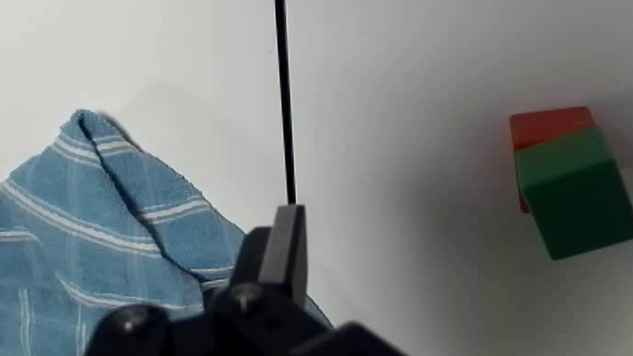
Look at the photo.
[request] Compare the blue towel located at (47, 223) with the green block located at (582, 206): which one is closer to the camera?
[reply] The nearer one is the green block.
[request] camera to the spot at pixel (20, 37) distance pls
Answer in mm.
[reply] That's 476 millimetres.
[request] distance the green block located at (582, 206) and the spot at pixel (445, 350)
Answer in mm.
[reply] approx 232 millimetres
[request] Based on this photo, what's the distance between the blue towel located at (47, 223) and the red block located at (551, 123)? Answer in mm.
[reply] Roughly 366 millimetres in a straight line.
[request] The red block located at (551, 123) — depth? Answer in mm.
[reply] Looks like 386 millimetres.
